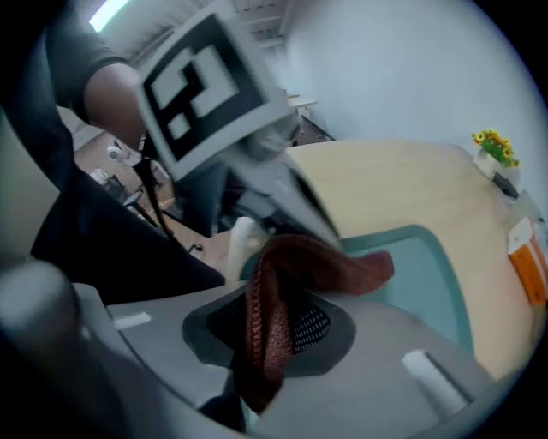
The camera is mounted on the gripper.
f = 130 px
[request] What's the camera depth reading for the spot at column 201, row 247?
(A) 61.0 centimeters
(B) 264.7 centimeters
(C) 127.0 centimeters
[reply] (C) 127.0 centimeters
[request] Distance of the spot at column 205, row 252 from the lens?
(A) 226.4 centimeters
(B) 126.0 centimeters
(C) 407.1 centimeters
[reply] (B) 126.0 centimeters
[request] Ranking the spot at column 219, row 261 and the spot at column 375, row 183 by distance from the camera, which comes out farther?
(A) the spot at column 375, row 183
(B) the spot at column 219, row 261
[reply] (B) the spot at column 219, row 261
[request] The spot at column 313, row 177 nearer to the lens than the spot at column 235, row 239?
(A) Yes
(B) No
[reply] (B) No
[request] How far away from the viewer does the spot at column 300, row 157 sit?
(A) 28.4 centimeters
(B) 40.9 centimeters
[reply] (A) 28.4 centimeters
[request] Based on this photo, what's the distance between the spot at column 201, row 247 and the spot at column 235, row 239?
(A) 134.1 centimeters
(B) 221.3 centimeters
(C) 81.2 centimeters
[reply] (A) 134.1 centimeters
